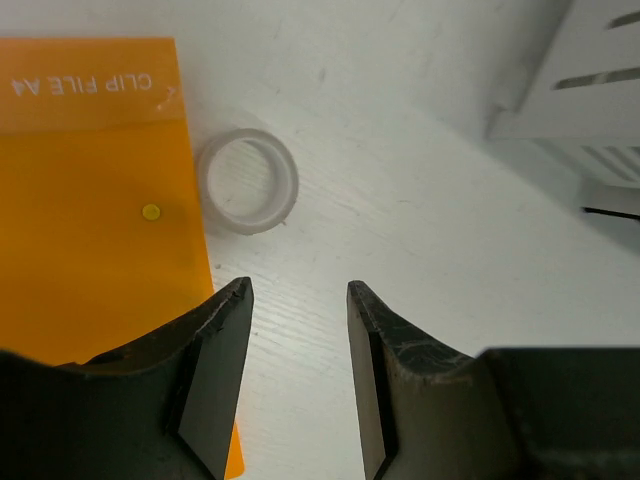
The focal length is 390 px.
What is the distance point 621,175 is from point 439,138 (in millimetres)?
127

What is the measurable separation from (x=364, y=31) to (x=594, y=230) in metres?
0.221

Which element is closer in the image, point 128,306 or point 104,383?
point 104,383

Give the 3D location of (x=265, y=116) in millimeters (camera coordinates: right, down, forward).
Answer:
(-23, -63, 194)

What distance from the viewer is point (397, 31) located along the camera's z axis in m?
0.203

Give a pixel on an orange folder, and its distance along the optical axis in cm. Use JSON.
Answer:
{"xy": [91, 200], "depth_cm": 17.1}

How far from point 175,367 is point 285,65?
16.1 centimetres

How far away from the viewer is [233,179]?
0.644 ft

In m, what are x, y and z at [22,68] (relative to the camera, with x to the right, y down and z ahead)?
(-0.111, -0.067, 0.149)

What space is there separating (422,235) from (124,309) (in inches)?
6.71

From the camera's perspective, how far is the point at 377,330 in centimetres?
9.3

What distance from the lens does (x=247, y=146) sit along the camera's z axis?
0.194 metres

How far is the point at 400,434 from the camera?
66mm

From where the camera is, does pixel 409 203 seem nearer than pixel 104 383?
No

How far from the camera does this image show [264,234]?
0.209 m

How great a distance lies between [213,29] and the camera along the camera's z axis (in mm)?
177

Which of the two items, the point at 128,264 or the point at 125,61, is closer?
the point at 125,61

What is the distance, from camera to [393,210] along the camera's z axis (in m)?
0.229
